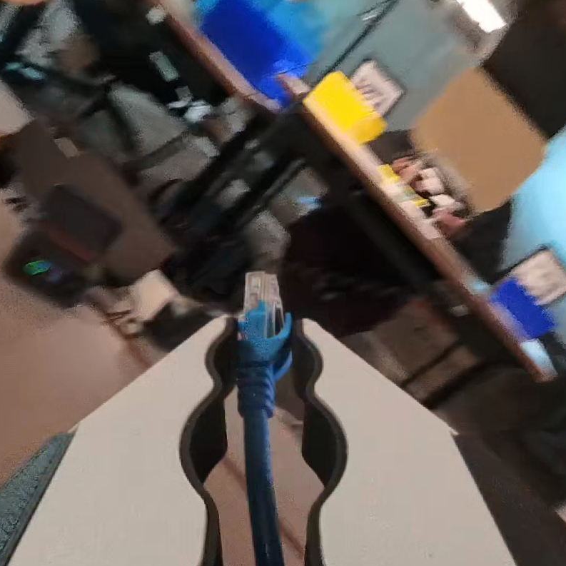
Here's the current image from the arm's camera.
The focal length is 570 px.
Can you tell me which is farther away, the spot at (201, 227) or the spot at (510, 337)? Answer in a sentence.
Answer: That's the spot at (201, 227).
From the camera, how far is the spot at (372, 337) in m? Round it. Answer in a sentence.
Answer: The camera is 4.1 m from the spot at (372, 337).
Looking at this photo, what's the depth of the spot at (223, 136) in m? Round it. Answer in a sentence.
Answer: It's about 3.8 m away.
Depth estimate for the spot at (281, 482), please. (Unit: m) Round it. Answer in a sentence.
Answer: The camera is 0.6 m from the spot at (281, 482).
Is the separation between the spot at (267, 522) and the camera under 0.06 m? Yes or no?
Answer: No
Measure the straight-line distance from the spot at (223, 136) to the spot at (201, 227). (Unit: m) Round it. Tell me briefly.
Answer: ~1.7 m
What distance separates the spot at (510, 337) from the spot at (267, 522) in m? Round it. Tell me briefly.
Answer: ~1.7 m
